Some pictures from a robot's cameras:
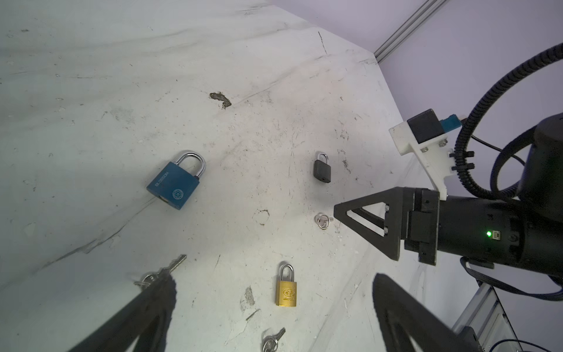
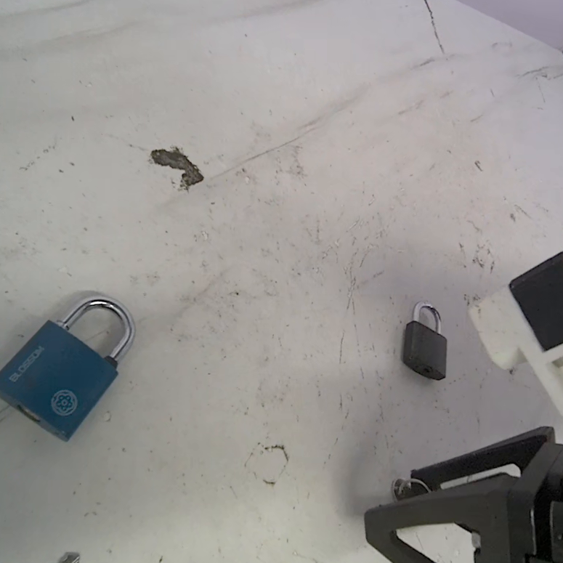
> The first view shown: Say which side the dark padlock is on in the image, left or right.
left
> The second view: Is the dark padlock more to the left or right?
left
